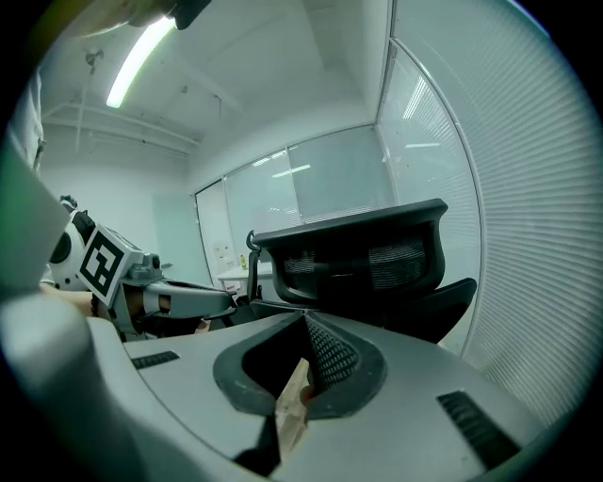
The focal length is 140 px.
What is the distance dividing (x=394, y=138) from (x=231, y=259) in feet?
9.72

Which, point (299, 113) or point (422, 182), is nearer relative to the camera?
point (422, 182)

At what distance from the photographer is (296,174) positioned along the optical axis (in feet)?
6.13

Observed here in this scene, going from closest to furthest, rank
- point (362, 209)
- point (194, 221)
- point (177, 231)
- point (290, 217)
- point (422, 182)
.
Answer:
point (422, 182) < point (362, 209) < point (290, 217) < point (177, 231) < point (194, 221)

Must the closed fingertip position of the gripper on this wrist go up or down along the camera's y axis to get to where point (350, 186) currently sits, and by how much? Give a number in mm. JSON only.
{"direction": "up", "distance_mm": 732}

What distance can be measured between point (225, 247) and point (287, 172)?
1.72 meters

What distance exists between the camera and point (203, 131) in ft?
7.60

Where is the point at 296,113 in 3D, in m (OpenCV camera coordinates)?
(-0.096, -1.944, 1.748)

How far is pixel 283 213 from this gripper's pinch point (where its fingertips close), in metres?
1.95

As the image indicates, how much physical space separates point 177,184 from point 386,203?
3.91 m

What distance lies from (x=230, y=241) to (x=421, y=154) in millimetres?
2806

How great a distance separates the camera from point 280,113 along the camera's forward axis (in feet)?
5.97

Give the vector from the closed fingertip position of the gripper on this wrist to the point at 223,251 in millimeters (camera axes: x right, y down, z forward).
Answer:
(-1483, 163, 2381)

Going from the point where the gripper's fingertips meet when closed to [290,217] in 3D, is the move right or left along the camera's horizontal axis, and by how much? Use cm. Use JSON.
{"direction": "left", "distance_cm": 15.9}

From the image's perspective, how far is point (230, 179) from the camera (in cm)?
222.2

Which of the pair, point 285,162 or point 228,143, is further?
point 228,143

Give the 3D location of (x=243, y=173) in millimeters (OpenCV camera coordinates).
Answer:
(-975, -1104, 2127)

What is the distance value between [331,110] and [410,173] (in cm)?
148.0

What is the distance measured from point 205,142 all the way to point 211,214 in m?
1.60

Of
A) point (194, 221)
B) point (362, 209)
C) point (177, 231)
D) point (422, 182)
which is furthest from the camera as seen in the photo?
point (194, 221)

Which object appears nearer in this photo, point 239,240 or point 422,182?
point 422,182

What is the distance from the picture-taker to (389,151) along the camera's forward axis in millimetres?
1363

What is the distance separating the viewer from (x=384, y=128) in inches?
49.74

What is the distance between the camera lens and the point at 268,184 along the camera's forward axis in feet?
6.61

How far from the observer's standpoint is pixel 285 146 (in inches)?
72.99

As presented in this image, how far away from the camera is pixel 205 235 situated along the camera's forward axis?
2614mm

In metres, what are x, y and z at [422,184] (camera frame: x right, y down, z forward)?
(0.972, -0.458, 0.907)
